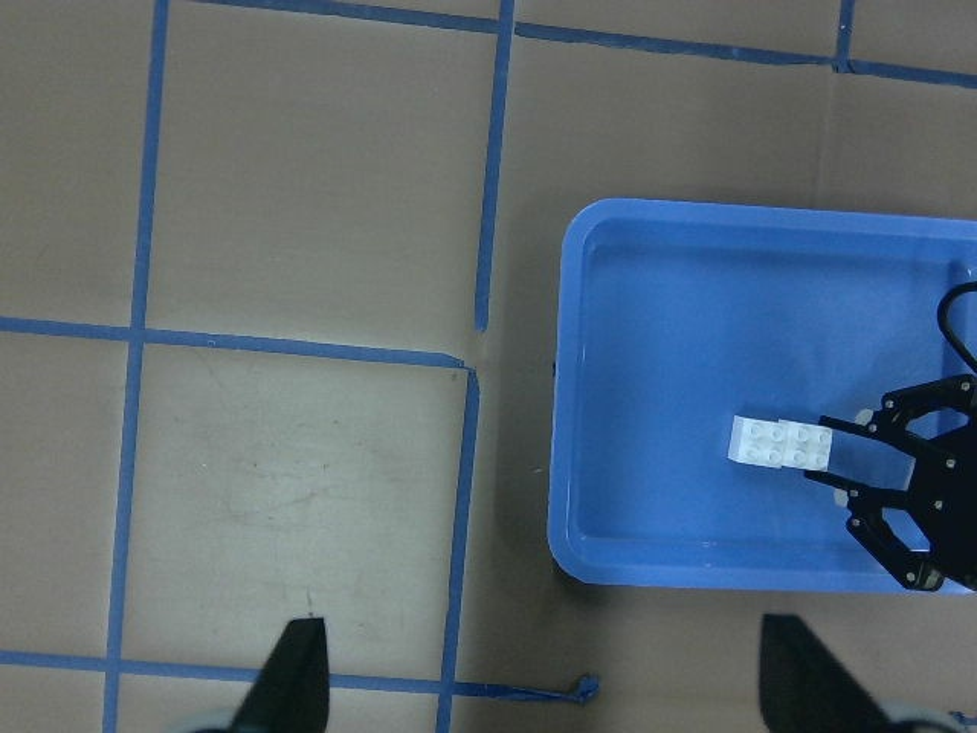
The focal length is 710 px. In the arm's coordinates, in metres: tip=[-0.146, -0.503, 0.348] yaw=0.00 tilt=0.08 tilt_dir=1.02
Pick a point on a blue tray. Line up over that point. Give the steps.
Blue tray: pixel (707, 313)
Going straight down, the gripper lands at: (489, 431)
Offset right in the picture ≈ 0.160 m
Offset up in the picture ≈ 0.084 m
Picture right, in the arm's axes = (cos(yaw), sin(yaw)) = (cos(0.00), sin(0.00)) = (1.000, 0.000)
Picture up, in the arm's axes = (-sin(yaw), cos(yaw)) = (0.000, 1.000)
Move = offset right · picture right + offset up · picture up = 0.160 · (1.000, 0.000) + 0.084 · (0.000, 1.000) = (0.160, 0.084) m
Goal = tip + move = (-0.146, -0.503) + (0.160, 0.084) = (0.014, -0.419) m
Distance to move = √(0.160² + 0.084²) = 0.181 m
Lined up to begin with (within 0.02 m)? 0.181 ≥ 0.02, so no
